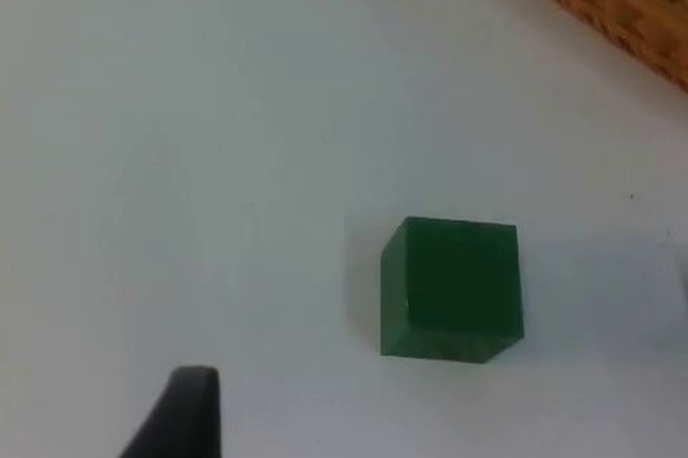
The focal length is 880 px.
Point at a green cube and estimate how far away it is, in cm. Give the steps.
Pixel: (448, 272)
Edges: (382, 287), (520, 293)
Span in pixels = √((520 − 382)² + (293 − 287)²) = 138 px
Physical span ≈ 6.0 cm
Distance = focal length × physical span ÷ span in pixels = 880 × 6.0 ÷ 138 = 38.3 cm
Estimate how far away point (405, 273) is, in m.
0.368
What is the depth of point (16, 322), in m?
0.393
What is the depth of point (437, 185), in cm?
43.9
